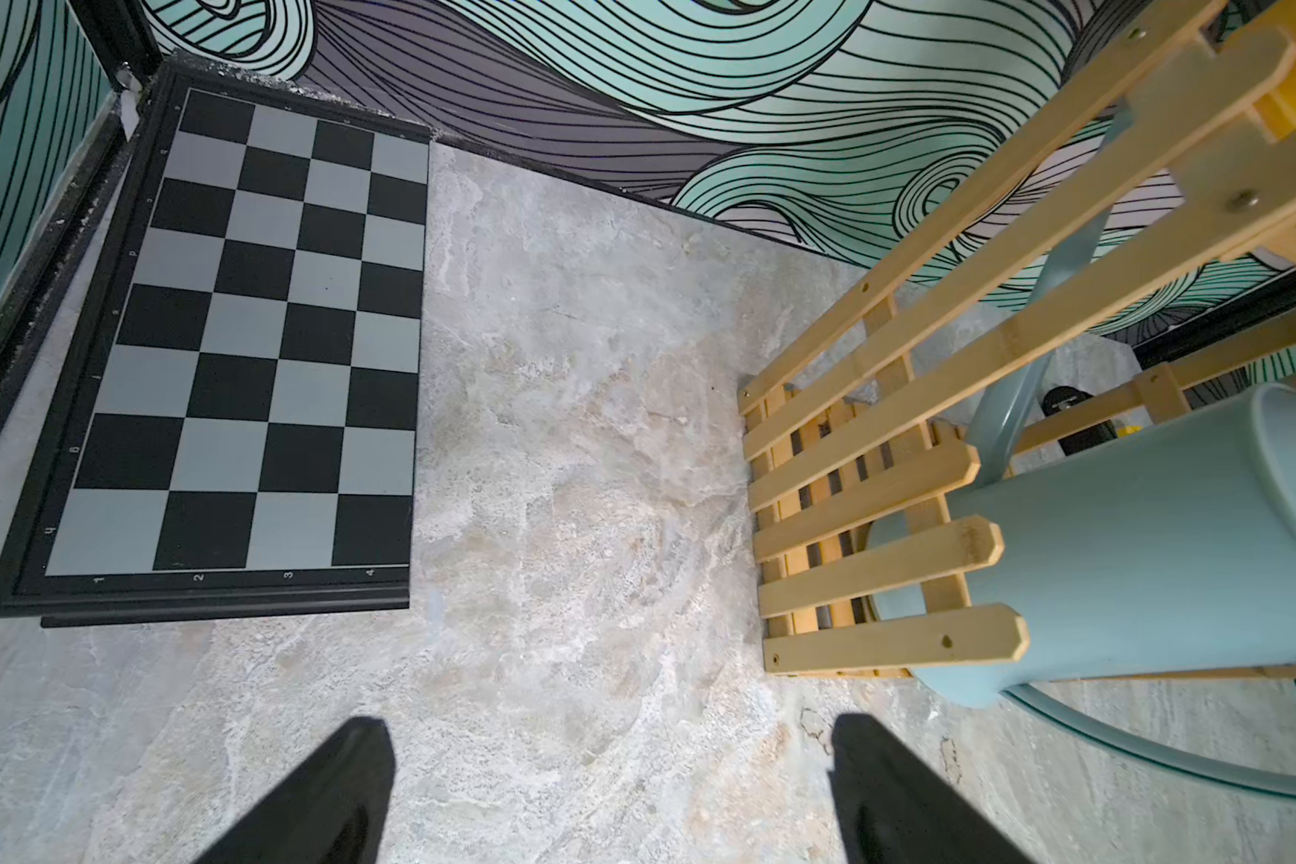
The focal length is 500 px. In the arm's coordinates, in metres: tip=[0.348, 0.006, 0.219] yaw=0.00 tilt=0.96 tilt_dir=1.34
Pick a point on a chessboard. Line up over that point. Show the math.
Chessboard: at (218, 492)
Spot straight below the gripper: (492, 724)
Gap right in the picture ≈ -0.144 m
Gap up in the picture ≈ 0.095 m
Picture right, in the arm's axes = (cos(yaw), sin(yaw)) = (cos(0.00), sin(0.00)) = (1.000, 0.000)
Picture up, in the arm's axes = (-sin(yaw), cos(yaw)) = (0.000, 1.000)
Move = gap right * picture right + gap up * picture up = -0.144 * (1.000, 0.000) + 0.095 * (0.000, 1.000) = (-0.144, 0.095) m
Goal = tip + move = (0.348, 0.006) + (-0.144, 0.095) = (0.204, 0.101) m
Distance to move = sqrt((-0.144)^2 + 0.095^2) = 0.173 m
Lined up before the move (within 0.02 m)? 0.173 >= 0.02, so no
